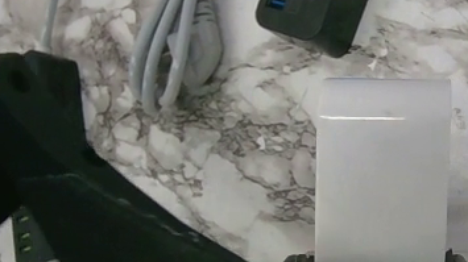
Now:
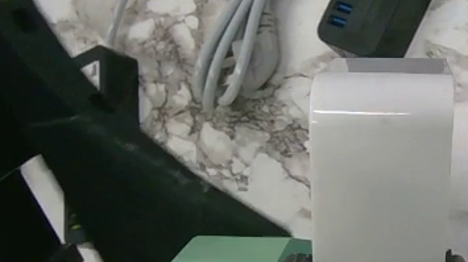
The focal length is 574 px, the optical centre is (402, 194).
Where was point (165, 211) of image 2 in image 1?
moved
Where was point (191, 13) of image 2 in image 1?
[127, 6]
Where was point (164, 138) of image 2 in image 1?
[112, 145]
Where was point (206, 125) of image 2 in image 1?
[153, 128]
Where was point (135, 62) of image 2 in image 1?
[74, 65]
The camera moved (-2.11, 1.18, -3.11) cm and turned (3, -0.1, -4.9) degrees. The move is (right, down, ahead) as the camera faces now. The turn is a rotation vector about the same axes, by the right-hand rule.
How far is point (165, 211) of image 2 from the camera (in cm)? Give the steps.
Match in image 1: it moved, so can't triangulate
Estimated depth ≈ 18.2 cm
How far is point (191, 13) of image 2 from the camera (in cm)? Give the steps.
Match in image 1: (127, 6)
Lens distortion: small
Corrected for the turn = (127, 6) rotated by (-3, 0.1, 4.9) degrees = (148, 17)
Shift in x = 148 - 191 = -43 px
Pixels from centre = 148 - 402 = -254 px
Depth = (focal length · move right - pixels from centre · move ahead) / shift = (574 · (-2.11) - (-254) · (-3.11)) / (-43) = (-1211.14 - 789.94) / (-43) = -2001.08 / (-43) = 46.5 cm
